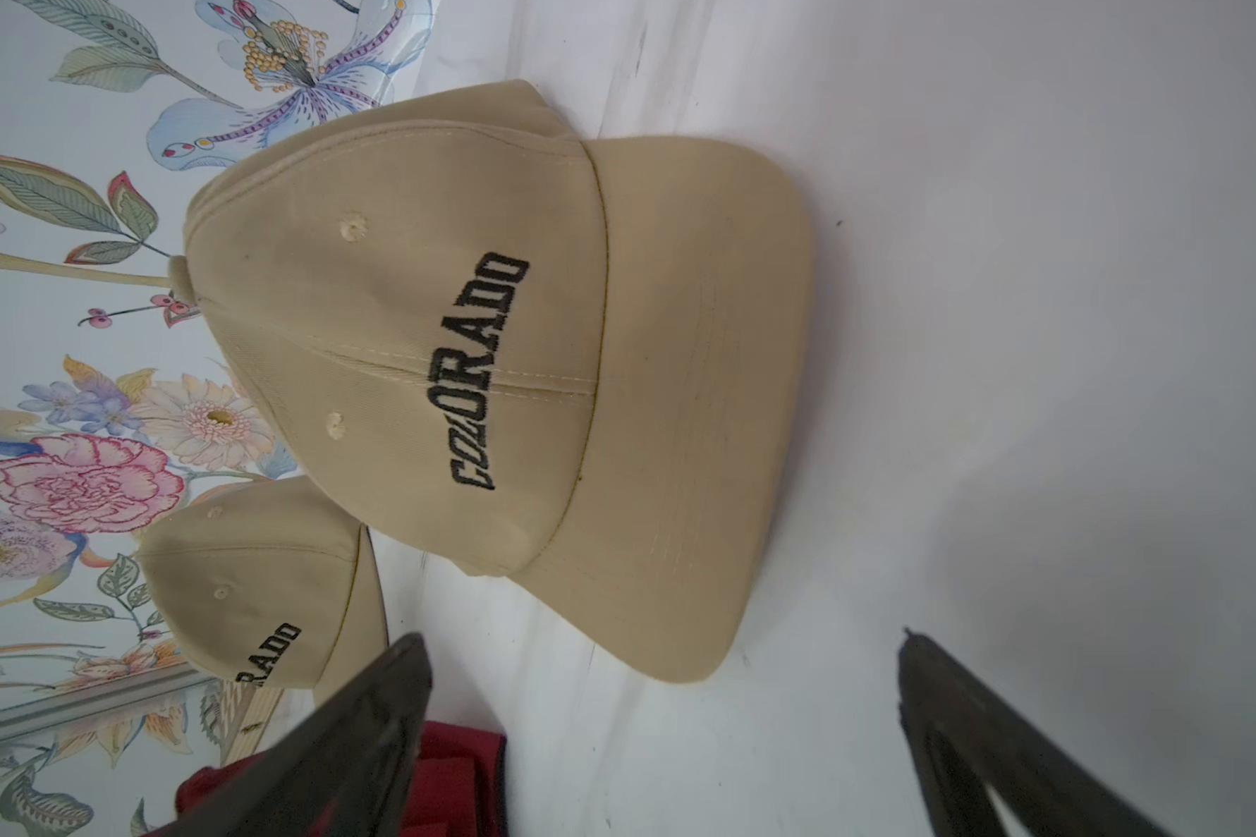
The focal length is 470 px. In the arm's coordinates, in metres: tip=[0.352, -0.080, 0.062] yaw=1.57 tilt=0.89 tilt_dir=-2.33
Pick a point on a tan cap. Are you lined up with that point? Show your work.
Tan cap: at (505, 312)
Where the gripper would land if lowered straight down: (783, 607)
Error right in the picture ≈ -0.071 m
Error up in the picture ≈ 0.080 m
Picture right, in the arm's axes = (cos(yaw), sin(yaw)) = (cos(1.57), sin(1.57)) = (0.001, 1.000)
Picture up, in the arm's axes = (-sin(yaw), cos(yaw)) = (-1.000, 0.001)
Move = error right · picture right + error up · picture up = -0.071 · (0.001, 1.000) + 0.080 · (-1.000, 0.001) = (-0.080, -0.071) m
Target = tip + move = (0.352, -0.080) + (-0.080, -0.071) = (0.272, -0.151) m
Distance to move = √((-0.080)² + (-0.071)²) = 0.107 m
Lined up (within 0.02 m)? 0.107 ≥ 0.02, so no
